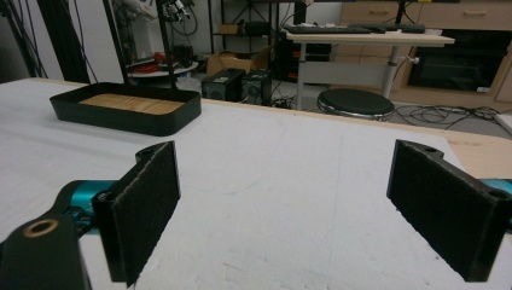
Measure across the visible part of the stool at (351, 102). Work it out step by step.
Actual span ≈ 29.8 cm
Opposite edges: (318, 98), (393, 108)
Span in pixels = √((393 - 318)² + (108 - 98)²) = 76 px
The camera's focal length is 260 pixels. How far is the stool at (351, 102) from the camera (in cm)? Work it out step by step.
Depth = focal length · actual span / span in pixels = 260 · 29.8 / 76 = 101.9 cm
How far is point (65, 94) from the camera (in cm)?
38.9
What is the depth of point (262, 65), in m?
2.71
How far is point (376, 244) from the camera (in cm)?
18.4
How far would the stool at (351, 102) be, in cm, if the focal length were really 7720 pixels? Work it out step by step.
Depth = focal length · actual span / span in pixels = 7720 · 29.8 / 76 = 3027.1 cm
